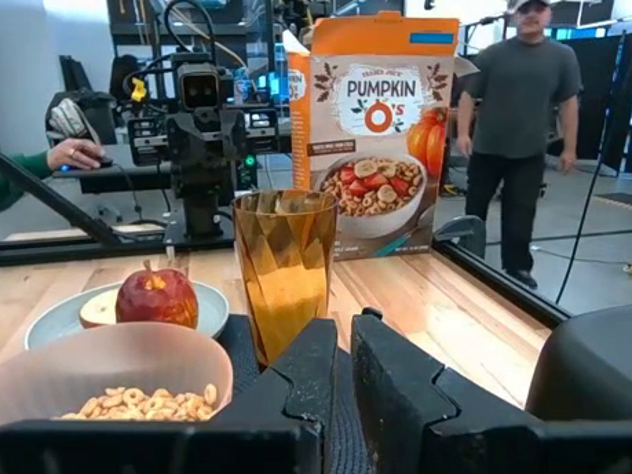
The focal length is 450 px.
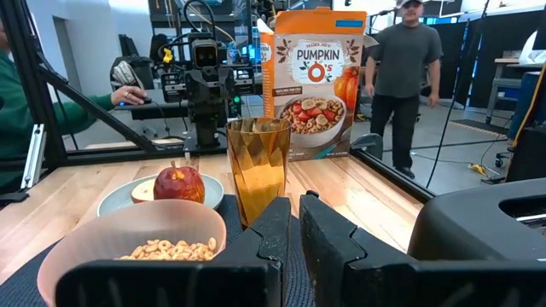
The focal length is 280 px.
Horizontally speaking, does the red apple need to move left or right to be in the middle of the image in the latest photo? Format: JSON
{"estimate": "right"}
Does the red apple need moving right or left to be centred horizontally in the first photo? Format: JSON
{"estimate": "right"}
